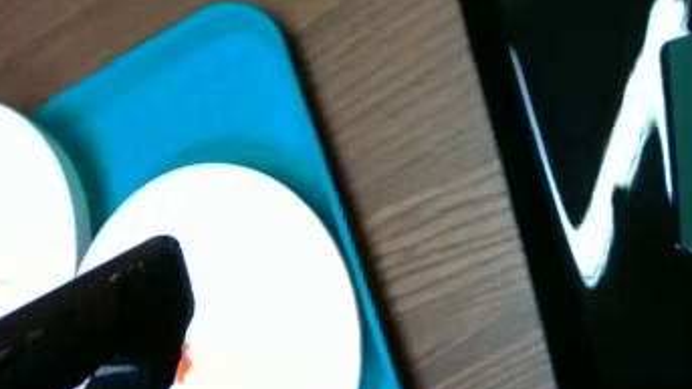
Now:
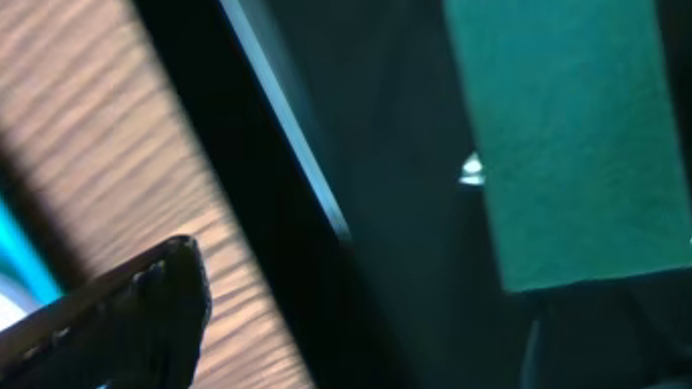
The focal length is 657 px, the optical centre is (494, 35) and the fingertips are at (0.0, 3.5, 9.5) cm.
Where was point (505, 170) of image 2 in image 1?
out of view
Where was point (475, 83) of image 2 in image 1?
[681, 101]
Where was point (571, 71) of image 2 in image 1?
out of view
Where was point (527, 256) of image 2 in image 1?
out of view
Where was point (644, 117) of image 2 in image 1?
out of view
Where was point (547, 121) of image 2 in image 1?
out of view
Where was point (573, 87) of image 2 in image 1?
out of view
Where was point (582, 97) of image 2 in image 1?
out of view
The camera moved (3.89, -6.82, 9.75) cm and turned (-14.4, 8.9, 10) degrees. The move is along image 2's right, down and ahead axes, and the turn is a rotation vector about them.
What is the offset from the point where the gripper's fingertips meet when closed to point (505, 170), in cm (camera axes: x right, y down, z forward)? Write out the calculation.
In image 1: out of view, so can't triangulate
Depth ≈ 19.0 cm
Right of the camera = (x − centre x) × depth / focal length = (505 − 494) × 19.0 / 657 = 0.3 cm
Down from the camera = (y − centre y) × depth / focal length = (170 − 35) × 19.0 / 657 = 3.9 cm
From the fingertips = (right, down, depth) − fingertips = (0.3, 3.9, 19.0) − (0.0, 3.5, 9.5) = (0.3, 0.4, 9.5) cm
If I closed now, would that point be between the fingertips? no
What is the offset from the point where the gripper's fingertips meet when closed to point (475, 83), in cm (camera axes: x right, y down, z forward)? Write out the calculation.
In image 1: (681, 101)
Lens distortion: small
Without the rotation = (681, 101) rotated by (14.4, -8.9, -10) degrees = (570, -88)
Disparity in y = -88 − 83 = -171 px
Pixels from centre = -88 − 35 = -123 px
Depth = (focal length × move down − pixels from centre × move ahead) / disparity = (657 × (-6.82) − (-123) × 9.75) / (-171) = (-4480.74 − (-1199.25)) / (-171) = -3281.49 / (-171) = 19.2 cm
Right of the camera = (x − centre x) × depth / focal length = (475 − 494) × 19.2 / 657 = -0.6 cm
Down from the camera = (y − centre y) × depth / focal length = (83 − 35) × 19.2 / 657 = 1.4 cm
From the fingertips = (right, down, depth) − fingertips = (-0.6, 1.4, 19.2) − (0.0, 3.5, 9.5) = (-0.6, -2.1, 9.7) cm
If I closed now, would that point be between the fingertips? no
